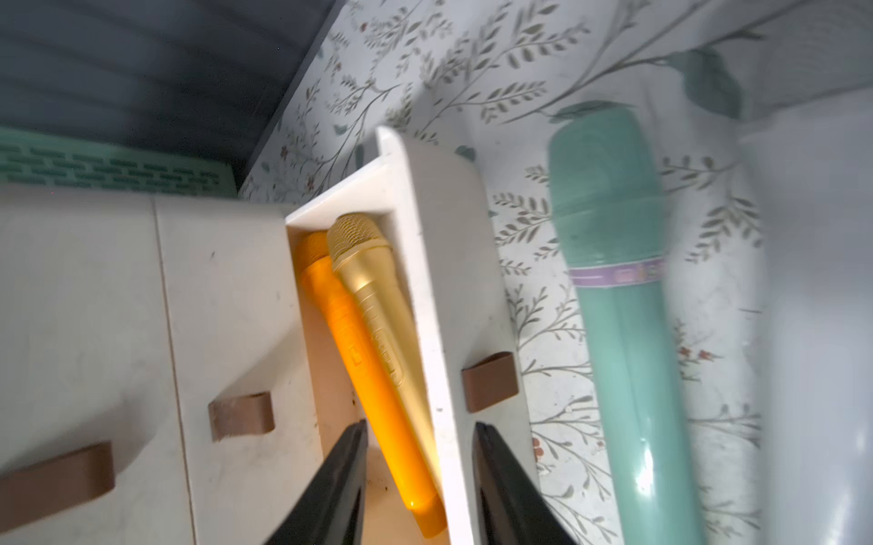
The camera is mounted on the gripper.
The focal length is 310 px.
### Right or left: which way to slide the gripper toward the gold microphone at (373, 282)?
Left!

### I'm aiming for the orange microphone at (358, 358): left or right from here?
Left.

